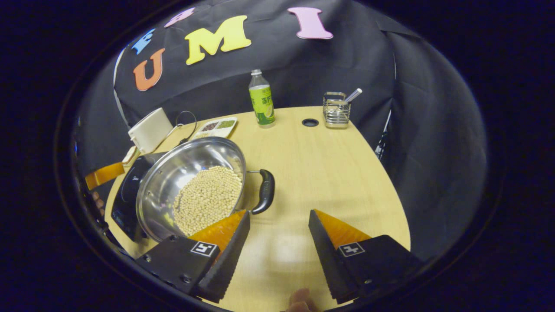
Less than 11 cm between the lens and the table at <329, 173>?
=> no
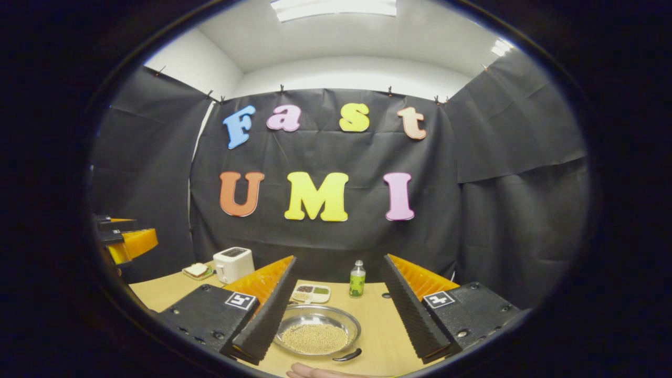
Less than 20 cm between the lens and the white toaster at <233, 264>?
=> no
